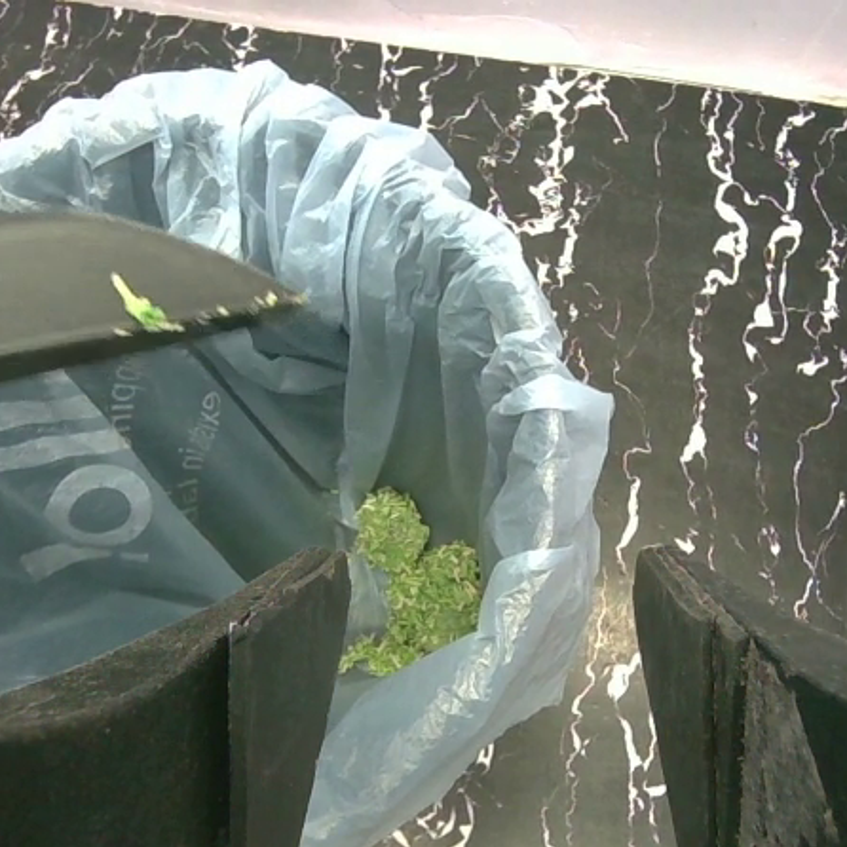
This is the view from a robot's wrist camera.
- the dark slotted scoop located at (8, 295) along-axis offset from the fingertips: 36 mm
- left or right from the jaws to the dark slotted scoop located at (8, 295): left
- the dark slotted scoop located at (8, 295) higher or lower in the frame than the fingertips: higher
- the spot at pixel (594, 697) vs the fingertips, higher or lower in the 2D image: lower
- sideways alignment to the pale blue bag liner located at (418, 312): left: 21 mm
